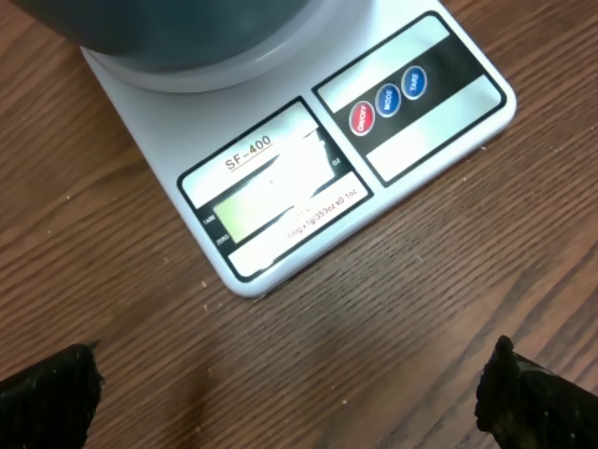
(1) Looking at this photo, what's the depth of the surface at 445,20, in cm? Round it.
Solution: Somewhere near 18 centimeters.
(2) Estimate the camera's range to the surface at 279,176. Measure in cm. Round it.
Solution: It's about 18 centimeters away.
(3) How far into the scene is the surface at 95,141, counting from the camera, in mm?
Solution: Depth: 213 millimeters.
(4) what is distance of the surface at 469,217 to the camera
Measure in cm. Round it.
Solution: About 18 centimeters.
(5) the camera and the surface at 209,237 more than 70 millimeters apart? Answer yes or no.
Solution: Yes
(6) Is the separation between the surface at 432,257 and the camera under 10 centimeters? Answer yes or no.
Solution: No
